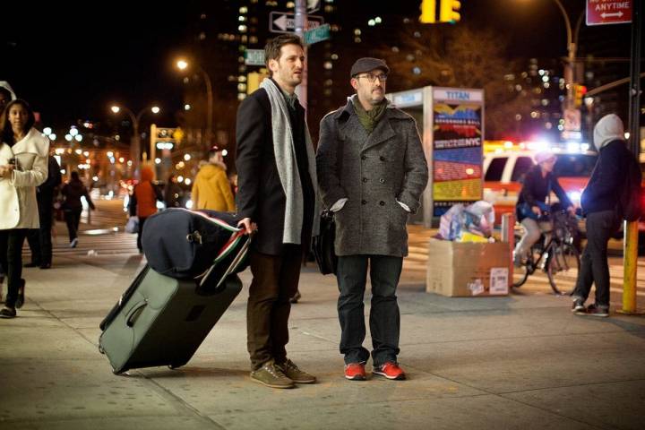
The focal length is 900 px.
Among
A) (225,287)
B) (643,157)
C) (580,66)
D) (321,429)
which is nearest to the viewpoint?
(321,429)

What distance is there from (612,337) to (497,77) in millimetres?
32417

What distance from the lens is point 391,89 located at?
4744 centimetres

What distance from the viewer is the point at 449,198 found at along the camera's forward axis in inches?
912

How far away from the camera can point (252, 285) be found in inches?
217

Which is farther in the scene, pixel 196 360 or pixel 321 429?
pixel 196 360

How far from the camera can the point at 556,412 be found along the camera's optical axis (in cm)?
495

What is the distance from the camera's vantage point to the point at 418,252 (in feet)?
55.9

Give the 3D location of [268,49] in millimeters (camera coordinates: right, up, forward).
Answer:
(-340, 1036, 5672)

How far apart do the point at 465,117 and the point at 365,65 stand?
683 inches

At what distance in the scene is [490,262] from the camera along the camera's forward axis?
10188mm

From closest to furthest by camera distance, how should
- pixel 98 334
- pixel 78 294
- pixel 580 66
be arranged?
pixel 98 334, pixel 78 294, pixel 580 66

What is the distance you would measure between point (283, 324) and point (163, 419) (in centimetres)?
124

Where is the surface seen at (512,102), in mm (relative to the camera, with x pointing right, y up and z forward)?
(8488, 5013, 40344)

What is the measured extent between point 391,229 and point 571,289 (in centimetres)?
633

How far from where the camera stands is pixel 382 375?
584 centimetres

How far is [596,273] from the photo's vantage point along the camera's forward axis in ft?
28.7

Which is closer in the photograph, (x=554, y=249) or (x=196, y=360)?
(x=196, y=360)

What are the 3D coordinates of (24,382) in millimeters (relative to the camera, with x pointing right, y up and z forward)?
(-1759, -987, 5344)

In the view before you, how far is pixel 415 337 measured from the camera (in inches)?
293

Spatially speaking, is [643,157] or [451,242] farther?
[643,157]

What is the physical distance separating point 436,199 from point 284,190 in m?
18.1

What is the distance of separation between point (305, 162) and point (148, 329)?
140cm
